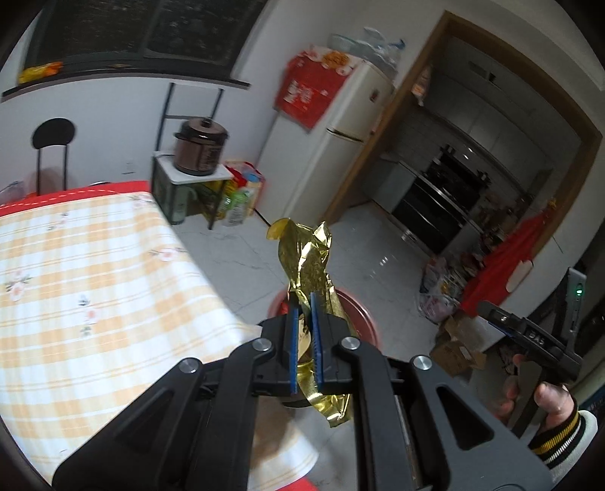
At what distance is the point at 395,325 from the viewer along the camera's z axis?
159.6cm

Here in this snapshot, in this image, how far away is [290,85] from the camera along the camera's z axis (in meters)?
1.34

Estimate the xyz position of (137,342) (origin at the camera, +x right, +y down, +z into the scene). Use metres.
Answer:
(-0.219, 0.133, 0.230)

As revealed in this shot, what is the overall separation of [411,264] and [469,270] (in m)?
0.70

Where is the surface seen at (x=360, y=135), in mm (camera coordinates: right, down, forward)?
(402, -753, 1480)

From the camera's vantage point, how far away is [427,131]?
278.2cm

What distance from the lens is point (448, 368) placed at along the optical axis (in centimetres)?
137.5

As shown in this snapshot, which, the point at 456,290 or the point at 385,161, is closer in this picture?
the point at 456,290

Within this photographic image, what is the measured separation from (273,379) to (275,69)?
175.6 centimetres

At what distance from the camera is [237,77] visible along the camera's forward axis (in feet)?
3.92

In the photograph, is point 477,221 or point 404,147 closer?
point 477,221

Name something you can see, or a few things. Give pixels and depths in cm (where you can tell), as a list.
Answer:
- yellow checked cloth [95, 287]
- crumpled gold foil wrapper [308, 257]: 13.8 cm
- brown round bin [365, 314]: 52.0 cm

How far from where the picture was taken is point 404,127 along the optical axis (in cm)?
297.8

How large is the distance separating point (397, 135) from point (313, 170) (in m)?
2.46

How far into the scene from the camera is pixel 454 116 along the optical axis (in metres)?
2.33

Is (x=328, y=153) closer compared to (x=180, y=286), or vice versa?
(x=180, y=286)

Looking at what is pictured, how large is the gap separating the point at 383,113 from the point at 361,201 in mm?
1493

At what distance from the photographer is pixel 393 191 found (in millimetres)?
2982
